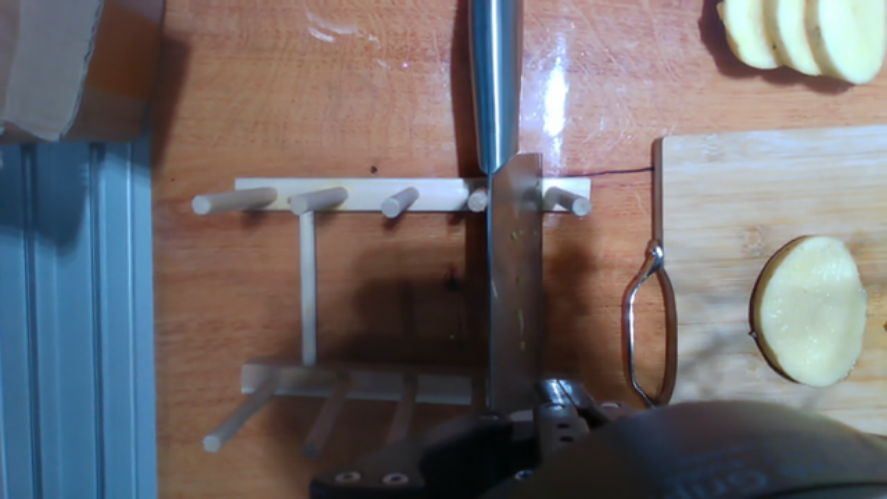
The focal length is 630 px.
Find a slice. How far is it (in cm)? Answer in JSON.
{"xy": [808, 297], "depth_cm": 35.6}
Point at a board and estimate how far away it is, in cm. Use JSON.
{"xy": [756, 187], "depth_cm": 36.3}
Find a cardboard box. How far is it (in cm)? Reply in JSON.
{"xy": [78, 46], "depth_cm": 25.6}
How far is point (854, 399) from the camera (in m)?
0.376
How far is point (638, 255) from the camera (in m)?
0.387
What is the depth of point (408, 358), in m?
0.401
